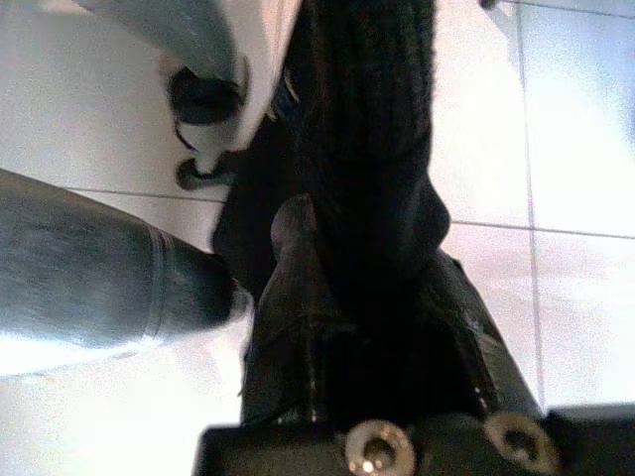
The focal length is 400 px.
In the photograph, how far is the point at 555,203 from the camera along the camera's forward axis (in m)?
0.796

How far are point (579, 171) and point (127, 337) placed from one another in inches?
35.81

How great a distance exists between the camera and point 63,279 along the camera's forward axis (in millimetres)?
148

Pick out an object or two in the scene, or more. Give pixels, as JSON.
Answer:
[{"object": "dark cloth", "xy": [378, 149]}]

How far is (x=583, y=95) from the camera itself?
0.848m

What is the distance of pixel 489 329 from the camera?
0.062m

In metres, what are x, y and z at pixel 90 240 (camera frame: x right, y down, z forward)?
(-0.093, 0.003, 0.161)

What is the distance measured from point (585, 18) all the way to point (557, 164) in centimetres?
37.2

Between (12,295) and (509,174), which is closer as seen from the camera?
(12,295)

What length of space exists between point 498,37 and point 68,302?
0.997 m

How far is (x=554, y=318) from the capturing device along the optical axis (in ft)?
2.445

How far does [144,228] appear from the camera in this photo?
200mm

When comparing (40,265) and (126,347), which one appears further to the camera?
(126,347)

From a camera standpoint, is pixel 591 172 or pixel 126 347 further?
pixel 591 172

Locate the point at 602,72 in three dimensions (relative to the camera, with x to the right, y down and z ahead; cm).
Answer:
(62.8, -35.2, 86.1)

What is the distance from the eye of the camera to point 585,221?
789 millimetres

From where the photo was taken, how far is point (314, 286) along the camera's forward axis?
6.4cm

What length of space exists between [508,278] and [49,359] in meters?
0.773
